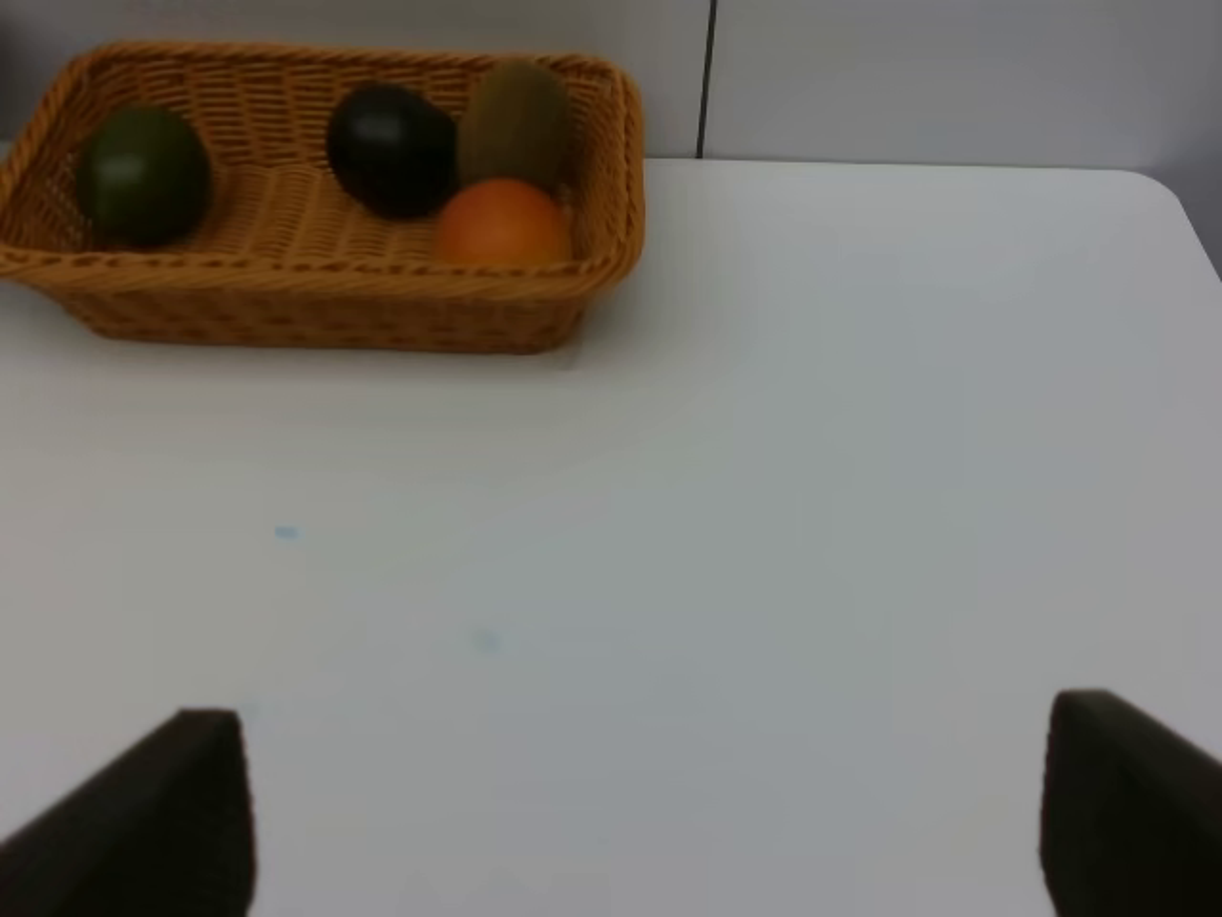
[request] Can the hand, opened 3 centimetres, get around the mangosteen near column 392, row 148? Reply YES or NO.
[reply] NO
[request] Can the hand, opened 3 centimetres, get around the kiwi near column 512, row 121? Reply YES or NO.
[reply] NO
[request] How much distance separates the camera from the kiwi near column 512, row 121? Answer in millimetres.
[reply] Approximately 601 millimetres
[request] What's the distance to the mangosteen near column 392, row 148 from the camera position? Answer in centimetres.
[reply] Approximately 59.9 centimetres
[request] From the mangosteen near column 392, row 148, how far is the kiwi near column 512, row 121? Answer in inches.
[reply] Approximately 2.5 inches
